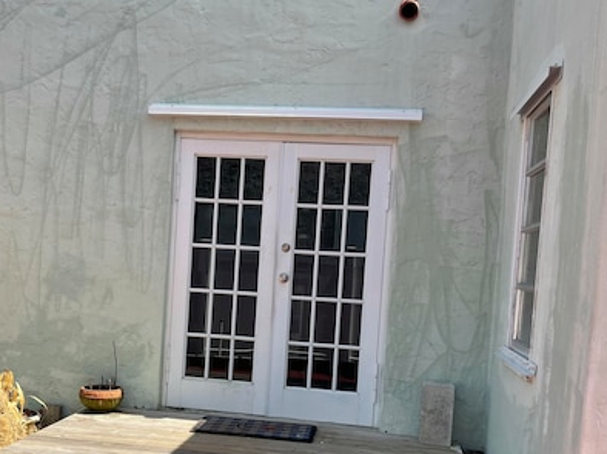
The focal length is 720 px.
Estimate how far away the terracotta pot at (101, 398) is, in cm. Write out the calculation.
Edges: (78, 397), (123, 397)
True size ≈ 32.2 cm
Size in pixels = 123 - 78 = 45 px
Distance from the camera = focal length * true size / size in pixels = 720 * 32.2 / 45 = 515.2 cm
